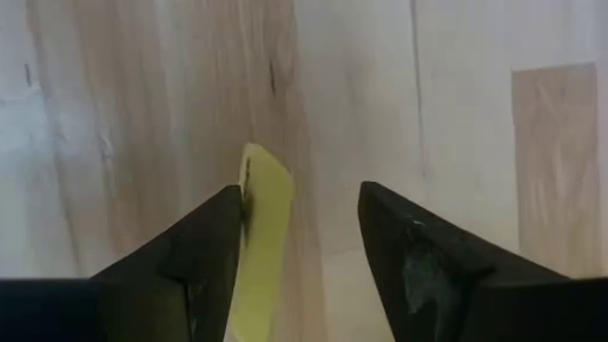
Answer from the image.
### what sideways move puts the gripper in line with the yellow Ticonderoga eraser at <265, 177>? (in millimeters)
left by 11 mm

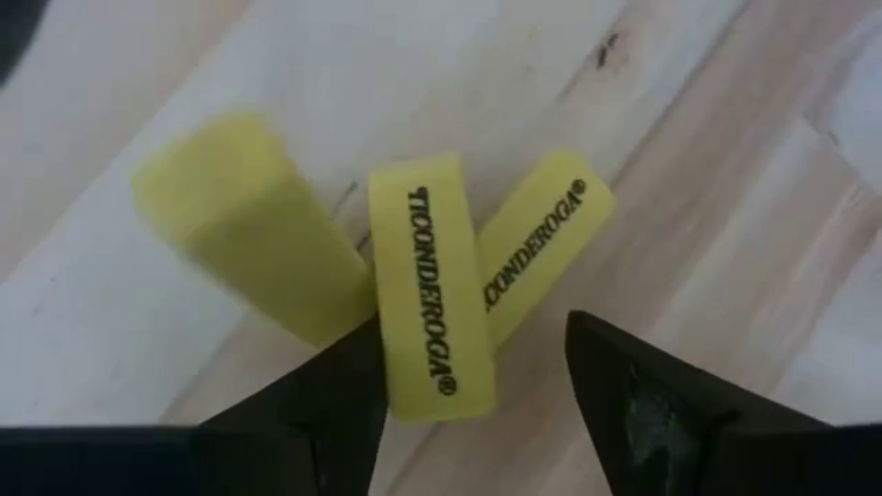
### what sideways move puts the gripper in line with the yellow Ticonderoga eraser at <433, 314>? (in millimeters)
left by 12 mm

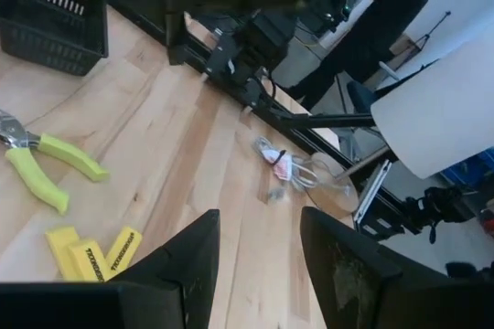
### what sideways move puts the gripper in line with the dark basket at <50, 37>? (in millimeters)
left by 216 mm

